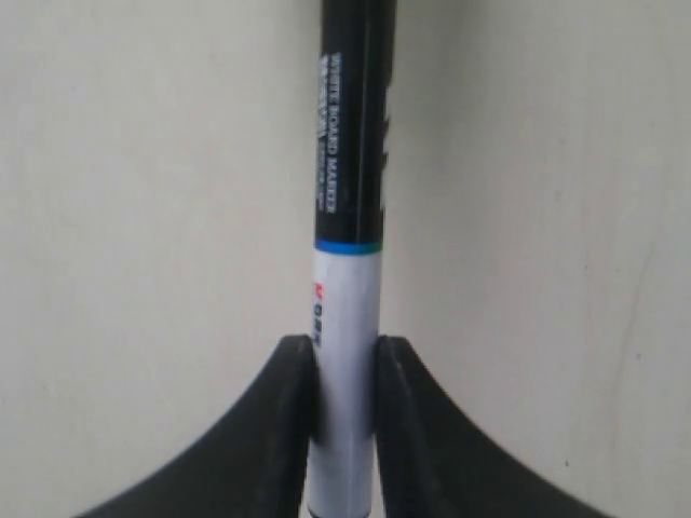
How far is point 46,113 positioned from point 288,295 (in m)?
0.121

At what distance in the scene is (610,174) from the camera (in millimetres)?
131

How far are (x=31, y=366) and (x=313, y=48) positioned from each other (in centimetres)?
20.5

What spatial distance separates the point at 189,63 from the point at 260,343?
0.099 metres

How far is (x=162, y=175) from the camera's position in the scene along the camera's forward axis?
0.192 m

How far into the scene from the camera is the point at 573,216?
0.137 m

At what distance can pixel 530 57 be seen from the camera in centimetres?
13.2

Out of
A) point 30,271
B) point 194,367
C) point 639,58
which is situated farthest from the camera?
point 30,271

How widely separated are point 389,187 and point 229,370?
0.318 feet

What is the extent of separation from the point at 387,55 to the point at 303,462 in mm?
76

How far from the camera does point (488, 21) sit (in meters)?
0.134

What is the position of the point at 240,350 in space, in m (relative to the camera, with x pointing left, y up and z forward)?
(0.038, -0.042, 0.196)

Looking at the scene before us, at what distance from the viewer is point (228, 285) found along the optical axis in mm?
191

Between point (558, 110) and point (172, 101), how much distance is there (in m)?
0.123

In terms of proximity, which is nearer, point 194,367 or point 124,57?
point 124,57

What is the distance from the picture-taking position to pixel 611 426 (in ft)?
0.479

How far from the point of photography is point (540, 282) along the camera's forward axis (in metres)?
0.144

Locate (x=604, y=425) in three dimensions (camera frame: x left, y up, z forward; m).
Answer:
(-0.071, -0.052, 0.147)

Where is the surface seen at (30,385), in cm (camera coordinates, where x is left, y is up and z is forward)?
(15.0, -7.2, 25.7)

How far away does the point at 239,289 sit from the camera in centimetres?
18.9

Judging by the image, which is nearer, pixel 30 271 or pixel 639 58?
pixel 639 58

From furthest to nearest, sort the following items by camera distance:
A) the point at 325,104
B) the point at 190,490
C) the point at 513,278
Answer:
the point at 513,278 → the point at 325,104 → the point at 190,490

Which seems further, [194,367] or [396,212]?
[194,367]
